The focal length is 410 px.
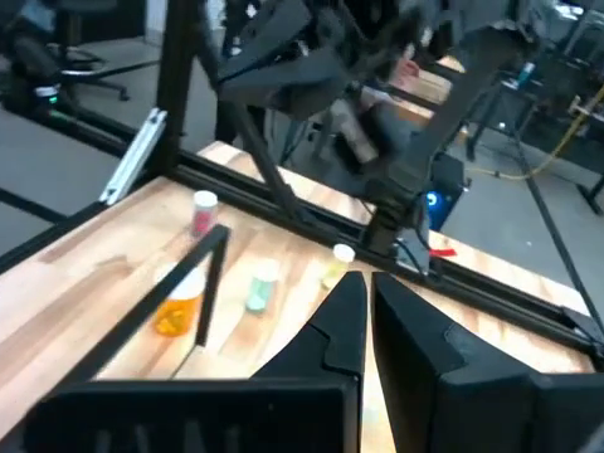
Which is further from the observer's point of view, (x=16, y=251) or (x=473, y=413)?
(x=16, y=251)

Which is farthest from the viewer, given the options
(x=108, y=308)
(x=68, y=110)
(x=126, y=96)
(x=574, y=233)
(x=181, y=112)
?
(x=574, y=233)

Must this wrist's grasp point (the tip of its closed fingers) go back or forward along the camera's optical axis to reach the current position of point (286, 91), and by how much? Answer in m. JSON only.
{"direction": "forward", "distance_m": 0.155}

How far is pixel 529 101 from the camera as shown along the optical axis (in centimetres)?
345.4

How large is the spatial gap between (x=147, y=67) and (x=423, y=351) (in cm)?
361.5

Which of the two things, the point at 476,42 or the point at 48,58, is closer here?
the point at 476,42

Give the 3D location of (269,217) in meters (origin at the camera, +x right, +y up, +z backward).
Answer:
(-0.048, 0.015, -0.637)

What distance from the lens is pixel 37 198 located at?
175.2 centimetres

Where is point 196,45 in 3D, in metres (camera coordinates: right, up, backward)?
(-0.137, 0.237, -0.549)

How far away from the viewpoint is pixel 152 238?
543 mm

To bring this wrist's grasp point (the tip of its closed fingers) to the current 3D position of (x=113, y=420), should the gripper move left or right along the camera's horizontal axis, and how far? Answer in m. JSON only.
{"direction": "left", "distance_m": 0.035}

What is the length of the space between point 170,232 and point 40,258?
0.146m

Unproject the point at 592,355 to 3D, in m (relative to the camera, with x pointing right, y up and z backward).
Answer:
(0.432, -0.192, -0.576)

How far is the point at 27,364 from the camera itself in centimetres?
37.2

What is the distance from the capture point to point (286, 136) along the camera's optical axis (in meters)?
1.653

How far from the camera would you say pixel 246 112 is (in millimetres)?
583

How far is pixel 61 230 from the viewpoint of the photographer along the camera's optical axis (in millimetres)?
510

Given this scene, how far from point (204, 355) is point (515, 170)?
3.987 m

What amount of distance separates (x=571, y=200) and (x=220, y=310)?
4.110 meters

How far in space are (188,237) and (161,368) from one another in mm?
203

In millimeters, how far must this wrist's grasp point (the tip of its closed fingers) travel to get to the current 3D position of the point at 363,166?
199

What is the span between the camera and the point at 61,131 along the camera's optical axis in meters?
0.691

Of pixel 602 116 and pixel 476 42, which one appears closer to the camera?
pixel 476 42

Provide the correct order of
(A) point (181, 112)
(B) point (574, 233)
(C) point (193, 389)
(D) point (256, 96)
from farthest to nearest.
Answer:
(B) point (574, 233), (A) point (181, 112), (D) point (256, 96), (C) point (193, 389)

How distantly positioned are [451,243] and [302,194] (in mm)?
287

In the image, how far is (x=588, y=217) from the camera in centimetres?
342.3

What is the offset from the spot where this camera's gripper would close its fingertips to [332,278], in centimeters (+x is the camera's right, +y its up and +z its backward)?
(2.4, -5.4, -45.8)
